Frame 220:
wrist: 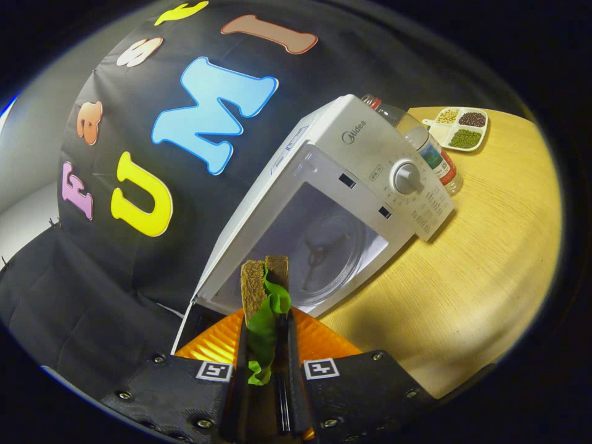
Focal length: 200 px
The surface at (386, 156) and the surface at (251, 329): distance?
213 millimeters.
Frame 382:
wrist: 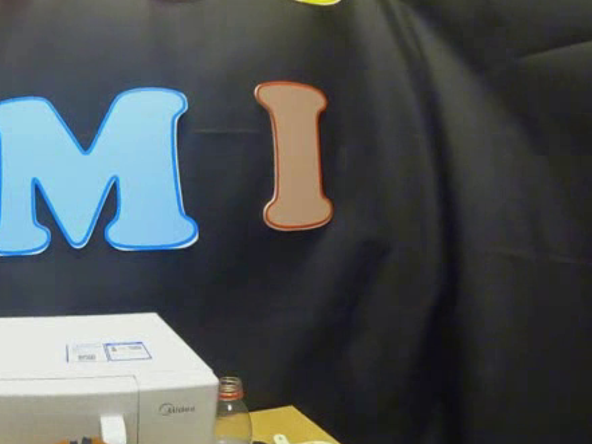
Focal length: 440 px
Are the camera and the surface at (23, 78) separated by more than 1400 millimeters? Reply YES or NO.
NO.
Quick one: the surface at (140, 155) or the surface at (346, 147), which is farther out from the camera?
The surface at (346, 147).
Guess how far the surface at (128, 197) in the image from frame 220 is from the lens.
551 millimeters.
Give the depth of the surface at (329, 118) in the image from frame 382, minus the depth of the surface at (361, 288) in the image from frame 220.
518 millimeters.
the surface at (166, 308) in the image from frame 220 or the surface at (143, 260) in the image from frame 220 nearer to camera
The surface at (143, 260) in the image from frame 220.
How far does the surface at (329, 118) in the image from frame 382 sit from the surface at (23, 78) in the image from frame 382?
561 millimeters.
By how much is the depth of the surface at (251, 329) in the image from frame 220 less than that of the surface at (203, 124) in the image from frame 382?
631 millimeters.
